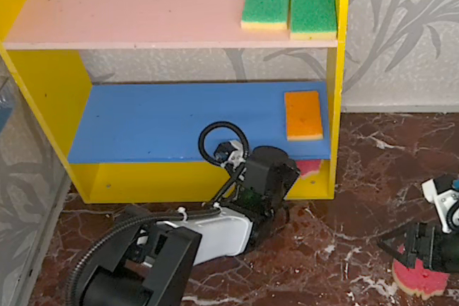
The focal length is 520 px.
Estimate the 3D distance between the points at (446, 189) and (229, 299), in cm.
43.5
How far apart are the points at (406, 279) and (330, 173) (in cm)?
24.2
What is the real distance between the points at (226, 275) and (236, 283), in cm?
2.5
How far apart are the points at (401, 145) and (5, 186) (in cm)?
81.1
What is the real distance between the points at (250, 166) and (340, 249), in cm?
31.4
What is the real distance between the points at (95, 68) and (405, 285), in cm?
82.5
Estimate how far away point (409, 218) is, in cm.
105.6
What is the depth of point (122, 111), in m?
1.032
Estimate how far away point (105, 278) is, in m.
0.543
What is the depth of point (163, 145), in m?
0.978
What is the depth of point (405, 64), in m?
1.188
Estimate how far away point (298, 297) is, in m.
0.943
